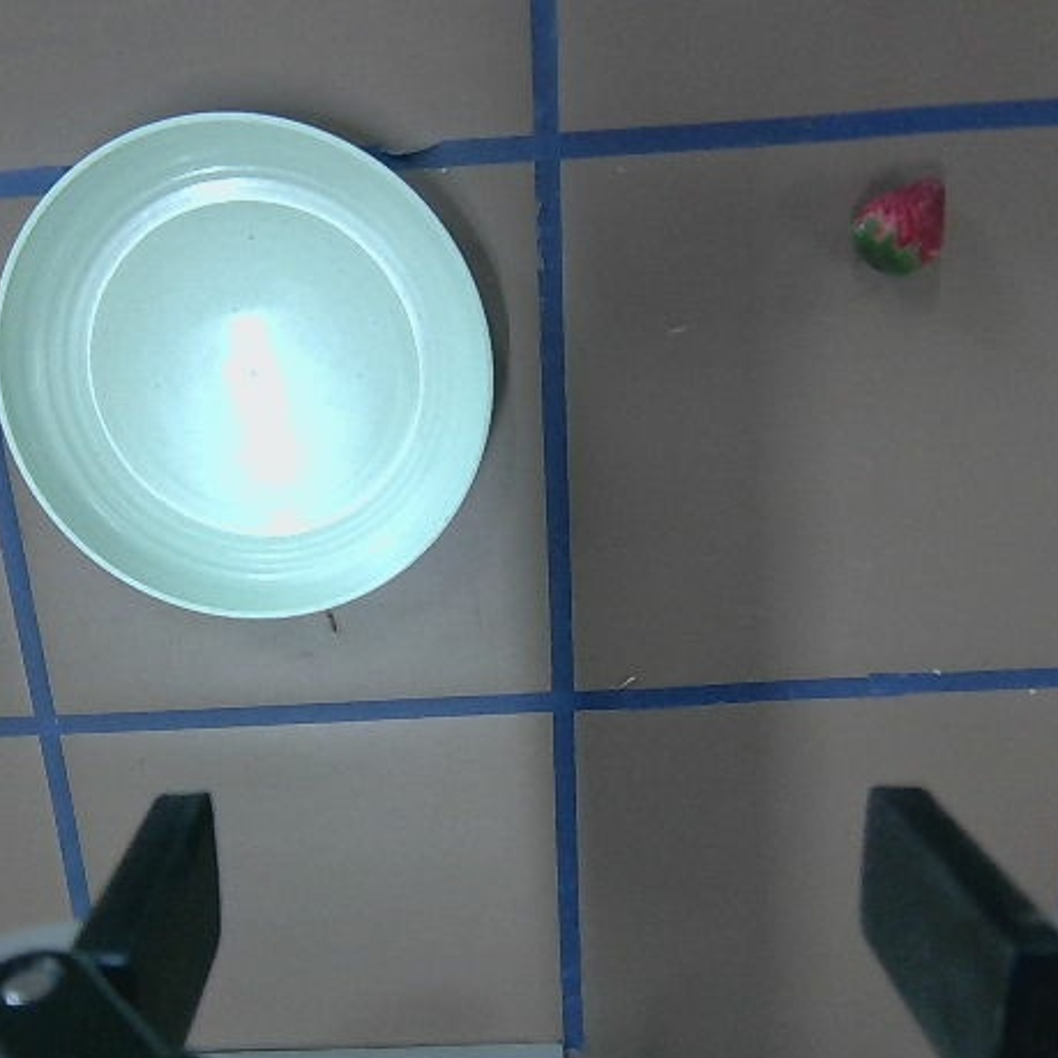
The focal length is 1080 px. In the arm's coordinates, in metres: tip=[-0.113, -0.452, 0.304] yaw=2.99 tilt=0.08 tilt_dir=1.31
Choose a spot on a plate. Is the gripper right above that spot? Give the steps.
Plate: at (245, 363)
Going straight down, the gripper lands at: (510, 433)
Offset right in the picture ≈ -0.107 m
Offset up in the picture ≈ 0.032 m
Picture right, in the arm's axes = (cos(yaw), sin(yaw)) = (cos(2.99), sin(2.99)) = (-0.989, 0.151)
Picture up, in the arm's axes = (-sin(yaw), cos(yaw)) = (-0.151, -0.989)
Move = offset right × picture right + offset up × picture up = -0.107 × (-0.989, 0.151) + 0.032 × (-0.151, -0.989) = (0.101, -0.048) m
Target = tip + move = (-0.113, -0.452) + (0.101, -0.048) = (-0.012, -0.500) m
Distance to move = √(0.101² + (-0.048)²) = 0.112 m
Lined up (within 0.02 m)? 0.112 ≥ 0.02, so no
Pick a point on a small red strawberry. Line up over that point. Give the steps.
Small red strawberry: at (900, 224)
Going straight down, the gripper lands at: (510, 433)
Offset right in the picture ≈ 0.146 m
Offset up in the picture ≈ 0.082 m
Picture right, in the arm's axes = (cos(yaw), sin(yaw)) = (cos(2.99), sin(2.99)) = (-0.989, 0.151)
Picture up, in the arm's axes = (-sin(yaw), cos(yaw)) = (-0.151, -0.989)
Move = offset right × picture right + offset up × picture up = 0.146 × (-0.989, 0.151) + 0.082 × (-0.151, -0.989) = (-0.157, -0.059) m
Target = tip + move = (-0.113, -0.452) + (-0.157, -0.059) = (-0.270, -0.511) m
Distance to move = √((-0.157)² + (-0.059)²) = 0.168 m
Lined up before moving (within 0.02 m)? 0.168 ≥ 0.02, so no
